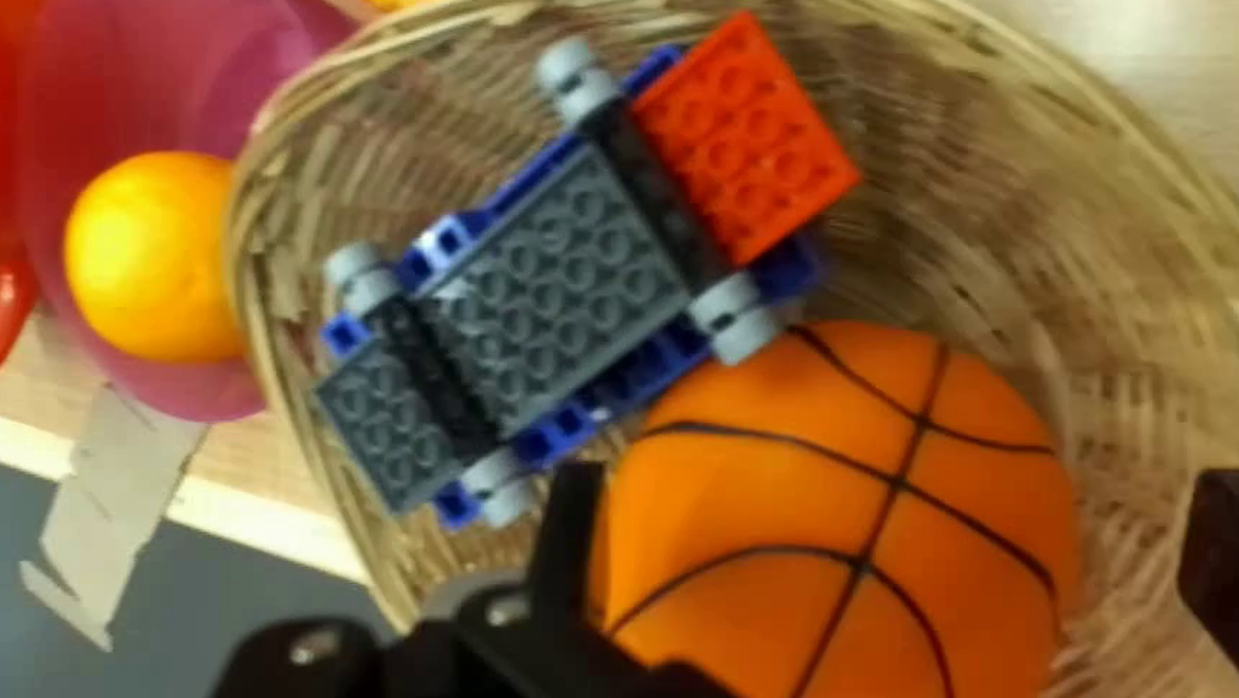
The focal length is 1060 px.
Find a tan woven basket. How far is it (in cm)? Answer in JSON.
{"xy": [1039, 238], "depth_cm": 18.6}
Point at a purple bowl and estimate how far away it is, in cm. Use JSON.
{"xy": [175, 36], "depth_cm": 27.3}
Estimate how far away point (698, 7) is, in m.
0.172
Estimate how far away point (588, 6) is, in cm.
17.5
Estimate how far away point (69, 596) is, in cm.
39.2
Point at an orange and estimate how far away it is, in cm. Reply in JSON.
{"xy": [143, 241], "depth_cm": 25.1}
